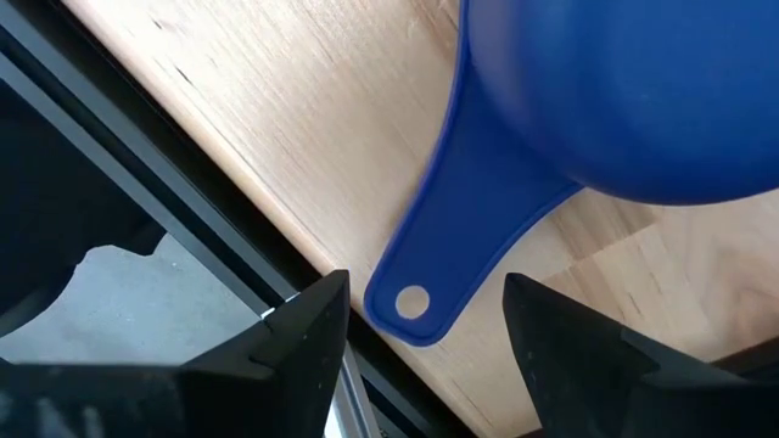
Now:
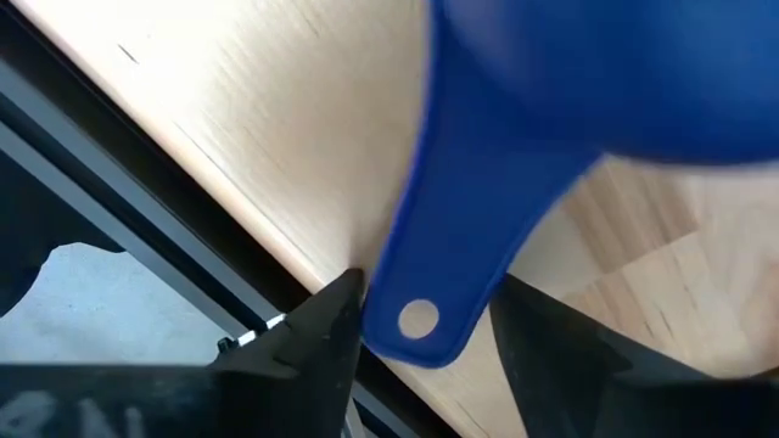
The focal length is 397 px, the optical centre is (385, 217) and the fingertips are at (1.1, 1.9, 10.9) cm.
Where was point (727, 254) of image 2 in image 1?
[683, 244]
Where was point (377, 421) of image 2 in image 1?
[384, 399]
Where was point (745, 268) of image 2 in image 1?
[701, 256]
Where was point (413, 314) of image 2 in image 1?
[408, 297]
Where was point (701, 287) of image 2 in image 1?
[664, 274]
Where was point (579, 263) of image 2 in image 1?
[555, 251]
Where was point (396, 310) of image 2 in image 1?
[394, 293]
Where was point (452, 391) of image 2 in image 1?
[446, 368]
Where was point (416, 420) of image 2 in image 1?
[418, 398]
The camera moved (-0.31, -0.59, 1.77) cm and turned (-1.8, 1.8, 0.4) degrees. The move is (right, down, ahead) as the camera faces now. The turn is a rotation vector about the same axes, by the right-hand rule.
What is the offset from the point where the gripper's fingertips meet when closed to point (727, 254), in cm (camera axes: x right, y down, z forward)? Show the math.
Same point in image 1: (683, 244)
Lens distortion: small
Corrected for the turn = (683, 244) rotated by (1.8, -1.8, -0.4) degrees = (664, 229)
Parallax in x = 664 - 727 = -63 px
Pixels from centre = 664 - 385 = 279 px
Depth = (focal length * move right - pixels from centre * move ahead) / parallax = (397 * (-0.31) - 279 * 1.77) / (-63) = (-123.07 - 493.83) / (-63) = -616.9 / (-63) = 9.8 cm
Right of the camera ≈ 8.6 cm
Down from the camera ≈ 0.9 cm
Offset = (right, down, depth) - fingertips = (8.6, 0.9, 9.8) - (1.1, 1.9, 10.9) = (7.5, -1.0, -1.1) cm
Between the fingers? no
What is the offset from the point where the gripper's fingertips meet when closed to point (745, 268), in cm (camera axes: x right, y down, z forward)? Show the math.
Same point in image 1: (701, 256)
Lens distortion: small
Corrected for the turn = (701, 256) rotated by (1.8, -1.8, -0.4) degrees = (681, 241)
Parallax in x = 681 - 745 = -64 px
Pixels from centre = 681 - 385 = 296 px
Depth = (focal length * move right - pixels from centre * move ahead) / parallax = (397 * (-0.31) - 296 * 1.77) / (-64) = (-123.07 - 523.92) / (-64) = -646.99 / (-64) = 10.1 cm
Right of the camera = (x - centre x) * depth / focal length = (745 - 385) * 10.1 / 397 = 9.2 cm
Down from the camera = (y - centre y) * depth / focal length = (268 - 217) * 10.1 / 397 = 1.3 cm
Offset = (right, down, depth) - fingertips = (9.2, 1.3, 10.1) - (1.1, 1.9, 10.9) = (8.1, -0.6, -0.8) cm
Between the fingers? no
